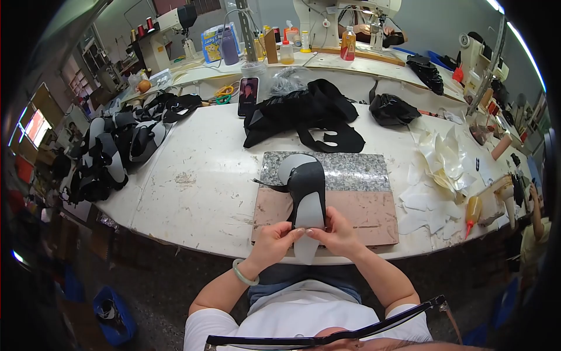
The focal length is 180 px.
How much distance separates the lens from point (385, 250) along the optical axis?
0.39m

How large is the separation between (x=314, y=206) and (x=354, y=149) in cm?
30.2

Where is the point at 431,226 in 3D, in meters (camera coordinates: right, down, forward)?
(0.449, 0.155, 0.382)

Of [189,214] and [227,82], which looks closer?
[189,214]

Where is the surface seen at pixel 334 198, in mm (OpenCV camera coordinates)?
(139, 61, 453)

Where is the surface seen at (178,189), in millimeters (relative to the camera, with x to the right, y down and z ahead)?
(-346, 50, 541)

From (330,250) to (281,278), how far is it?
9.33 inches

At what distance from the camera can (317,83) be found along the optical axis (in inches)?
23.78

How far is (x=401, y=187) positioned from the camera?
0.47 meters

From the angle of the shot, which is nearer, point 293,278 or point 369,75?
point 293,278

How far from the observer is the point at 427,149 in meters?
0.49

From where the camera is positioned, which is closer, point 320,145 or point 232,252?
point 232,252

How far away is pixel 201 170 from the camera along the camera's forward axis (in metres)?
0.57

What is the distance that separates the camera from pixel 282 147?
0.58 metres

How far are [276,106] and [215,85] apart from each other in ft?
1.50

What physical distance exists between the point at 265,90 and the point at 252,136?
258 millimetres

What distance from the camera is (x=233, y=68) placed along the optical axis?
779 mm

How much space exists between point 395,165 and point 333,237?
0.38 metres

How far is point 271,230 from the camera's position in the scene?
12.96 inches

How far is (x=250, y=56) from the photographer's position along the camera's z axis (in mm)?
626

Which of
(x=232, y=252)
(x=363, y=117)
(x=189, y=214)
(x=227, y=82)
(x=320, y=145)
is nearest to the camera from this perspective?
(x=232, y=252)

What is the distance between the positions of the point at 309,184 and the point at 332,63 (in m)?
0.66

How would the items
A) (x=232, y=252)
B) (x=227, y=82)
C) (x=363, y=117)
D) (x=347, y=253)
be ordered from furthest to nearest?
(x=227, y=82) > (x=363, y=117) > (x=232, y=252) > (x=347, y=253)
